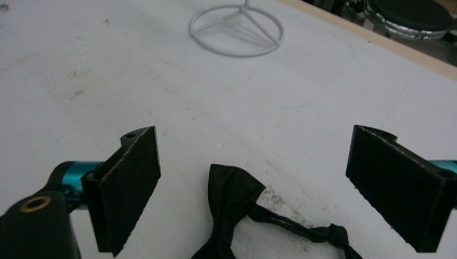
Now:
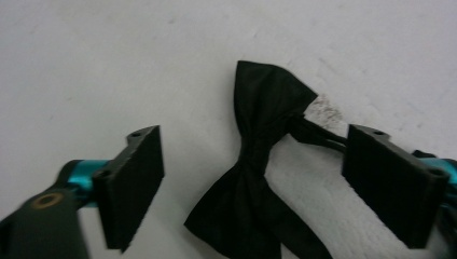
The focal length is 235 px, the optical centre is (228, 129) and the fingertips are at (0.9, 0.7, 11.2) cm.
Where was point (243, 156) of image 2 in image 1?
[214, 232]
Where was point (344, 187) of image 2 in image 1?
[289, 254]
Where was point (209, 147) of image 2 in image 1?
[190, 227]
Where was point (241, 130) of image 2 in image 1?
[213, 213]
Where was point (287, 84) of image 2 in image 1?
[244, 180]
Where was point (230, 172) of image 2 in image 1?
[205, 245]
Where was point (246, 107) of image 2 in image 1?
[216, 196]
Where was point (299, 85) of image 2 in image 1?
[253, 180]
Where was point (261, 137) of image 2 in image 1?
[227, 218]
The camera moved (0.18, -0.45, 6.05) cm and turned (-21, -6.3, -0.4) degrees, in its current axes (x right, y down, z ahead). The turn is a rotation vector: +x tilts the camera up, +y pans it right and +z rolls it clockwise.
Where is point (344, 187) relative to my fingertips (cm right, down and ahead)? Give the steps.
Match in image 1: (289, 254)
Lens distortion: small
Without the rotation = (289, 254) rotated by (21, 6.3, 0.4) degrees = (308, 161)
Parallax in x = 308 - 344 = -36 px
Pixels from centre = 308 - 228 = 80 px
Depth = (focal length * move right - pixels from centre * move ahead) / parallax = (235 * 0.18 - 80 * 6.05) / (-36) = (42.3 - 484) / (-36) = -441.7 / (-36) = 12.3 cm
Right of the camera = (x - centre x) * depth / focal length = (344 - 228) * 12.3 / 235 = 6.1 cm
Down from the camera = (y - centre y) * depth / focal length = (187 - 129) * 12.3 / 235 = 3.0 cm
From the fingertips = (right, down, depth) - fingertips = (6.1, 3.0, 12.3) - (0.9, 0.7, 11.2) = (5.2, 2.3, 1.1) cm
Between the fingers? no
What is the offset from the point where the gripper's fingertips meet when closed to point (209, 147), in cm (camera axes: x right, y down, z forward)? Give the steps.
Match in image 1: (190, 227)
Lens distortion: small, but the parallax is too slight for a reliable depth
Depth ~ 13.1 cm
Right of the camera = (x - centre x) * depth / focal length = (209 - 228) * 13.1 / 235 = -1.1 cm
Down from the camera = (y - centre y) * depth / focal length = (147 - 129) * 13.1 / 235 = 1.0 cm
From the fingertips = (right, down, depth) - fingertips = (-1.1, 1.0, 13.1) - (0.9, 0.7, 11.2) = (-2.0, 0.3, 1.9) cm
Between the fingers? no
